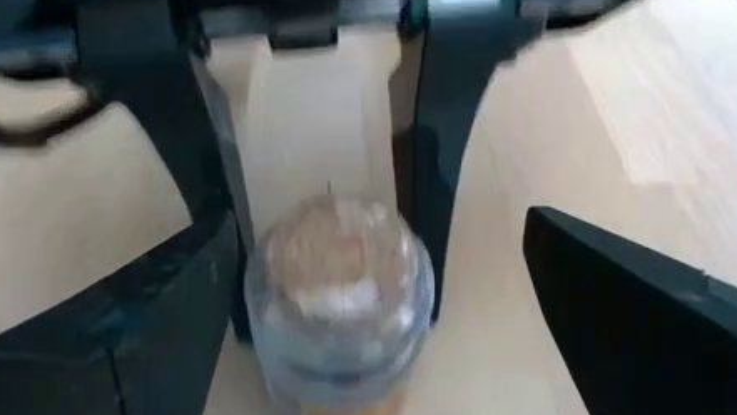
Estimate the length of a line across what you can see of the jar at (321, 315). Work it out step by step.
Physical span ≈ 3.7 cm
Edges: (248, 305), (427, 330)
Span in pixels = sqrt((427 - 248)^2 + (330 - 305)^2) = 181 px
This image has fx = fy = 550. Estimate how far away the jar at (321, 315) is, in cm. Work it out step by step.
Depth = focal length * physical span / span in pixels = 550 * 3.7 / 181 = 11.2 cm
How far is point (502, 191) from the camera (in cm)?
18.9
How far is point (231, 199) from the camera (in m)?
0.136
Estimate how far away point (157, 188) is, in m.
0.194
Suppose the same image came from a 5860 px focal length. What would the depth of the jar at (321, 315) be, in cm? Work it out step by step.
Depth = focal length * physical span / span in pixels = 5860 * 3.7 / 181 = 119.8 cm
